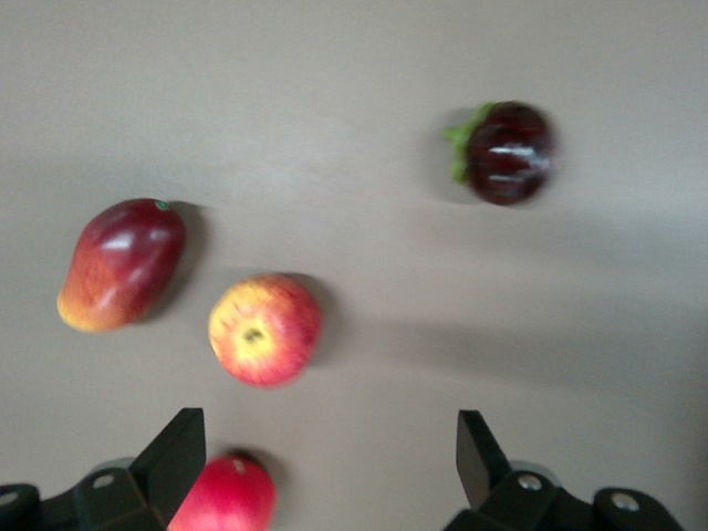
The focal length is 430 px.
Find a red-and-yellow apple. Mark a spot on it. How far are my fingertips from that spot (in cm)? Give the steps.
Where the fingertips would meet: at (330, 432), depth ≈ 16.4 cm
Red-and-yellow apple: at (264, 331), depth ≈ 27.2 cm
Forward = object depth - fingertip depth = 27.2 - 16.4 = 10.8 cm
Right of the fingertips ≈ -4.8 cm
Down from the fingertips ≈ -2.4 cm
Distance = √(forward² + right² + down²) = √(10.8² + (-4.8)² + (-2.4)²) = 12.1 cm
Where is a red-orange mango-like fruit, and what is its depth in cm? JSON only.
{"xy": [120, 262], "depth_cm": 28.8}
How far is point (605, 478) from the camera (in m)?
0.320
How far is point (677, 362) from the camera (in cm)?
29.9
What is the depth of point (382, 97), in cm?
29.9
